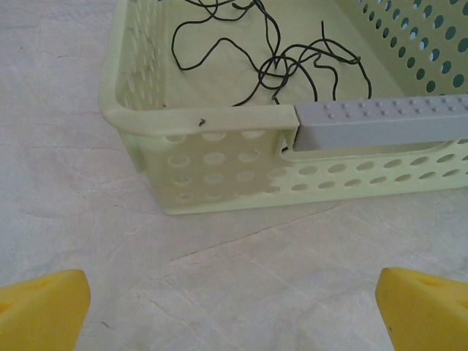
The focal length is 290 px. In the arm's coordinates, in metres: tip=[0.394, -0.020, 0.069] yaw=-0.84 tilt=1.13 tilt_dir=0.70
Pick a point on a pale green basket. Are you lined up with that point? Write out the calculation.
Pale green basket: at (139, 124)
Where the gripper would land if lowered straight down: (225, 320)
Error right in the image ≈ -0.030 m
Error up in the image ≈ 0.039 m
Image right, in the arm's axes = (cos(yaw), sin(yaw)) = (cos(-0.84), sin(-0.84)) = (0.667, -0.745)
Image up, in the arm's axes = (-sin(yaw), cos(yaw)) = (0.745, 0.667)
Move = error right × image right + error up × image up = -0.030 × (0.667, -0.745) + 0.039 × (0.745, 0.667) = (0.009, 0.048) m
Goal = tip + move = (0.394, -0.020) + (0.009, 0.048) = (0.403, 0.028) m
Length of the move = √(0.009² + 0.048²) = 0.049 m
Lined up (within 0.02 m)? 0.049 ≥ 0.02, so no
